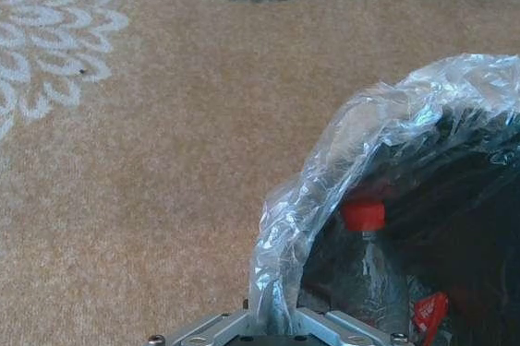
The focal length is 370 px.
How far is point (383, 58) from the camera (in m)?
0.586
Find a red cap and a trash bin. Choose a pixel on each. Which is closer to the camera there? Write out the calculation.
Red cap: pixel (362, 215), depth ~ 21.4 cm
Trash bin: pixel (441, 146), depth ~ 18.7 cm
Comparison: 18.7 < 21.4
Closer to the camera: trash bin
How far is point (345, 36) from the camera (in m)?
0.590
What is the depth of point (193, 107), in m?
0.490
